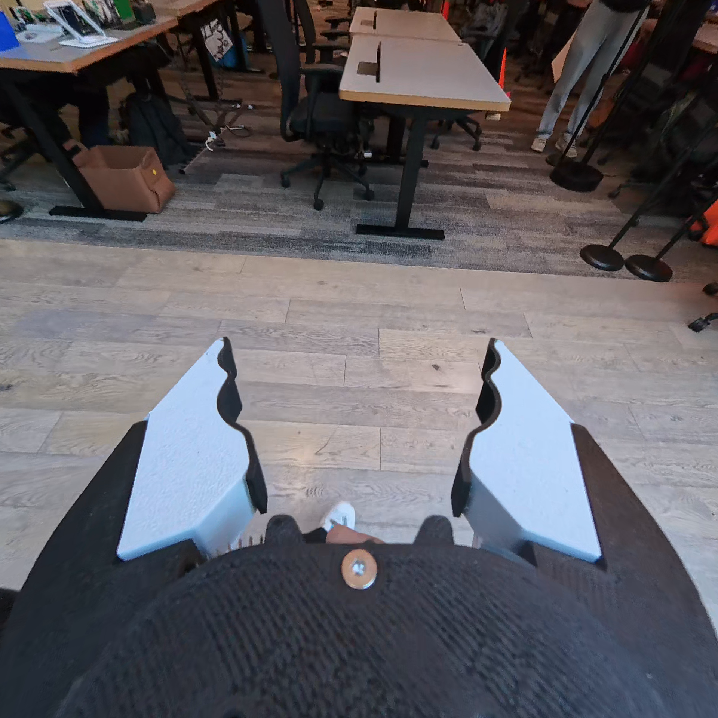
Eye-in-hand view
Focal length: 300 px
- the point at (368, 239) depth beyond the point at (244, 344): 0.5 m
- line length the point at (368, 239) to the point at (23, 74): 1.7 m
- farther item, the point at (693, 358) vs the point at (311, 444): The point at (693, 358)
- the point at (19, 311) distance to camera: 1.4 m
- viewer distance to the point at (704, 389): 1.4 m
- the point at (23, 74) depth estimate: 1.3 m
